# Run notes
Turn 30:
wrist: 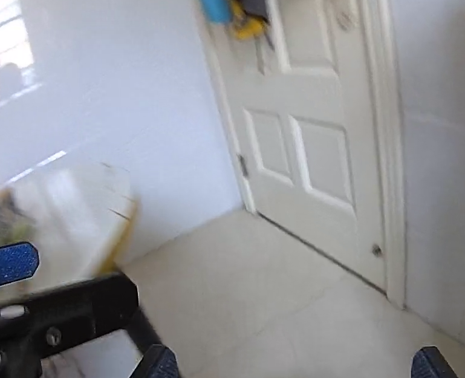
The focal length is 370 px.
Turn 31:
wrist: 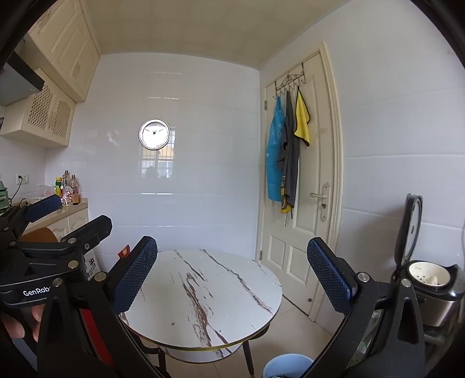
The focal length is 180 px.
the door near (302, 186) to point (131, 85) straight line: 1.8 meters.
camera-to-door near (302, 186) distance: 1.3 meters.
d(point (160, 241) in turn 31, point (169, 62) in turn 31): 1.9 meters.
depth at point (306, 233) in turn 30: 1.4 meters.
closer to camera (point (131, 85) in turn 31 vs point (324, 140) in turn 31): Point (324, 140) in turn 31.
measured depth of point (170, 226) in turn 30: 1.7 meters.
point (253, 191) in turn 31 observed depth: 1.9 meters.
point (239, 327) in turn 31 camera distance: 0.3 meters.
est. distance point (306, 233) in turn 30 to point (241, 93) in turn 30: 0.6 meters.
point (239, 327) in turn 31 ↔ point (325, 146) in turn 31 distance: 1.1 meters.
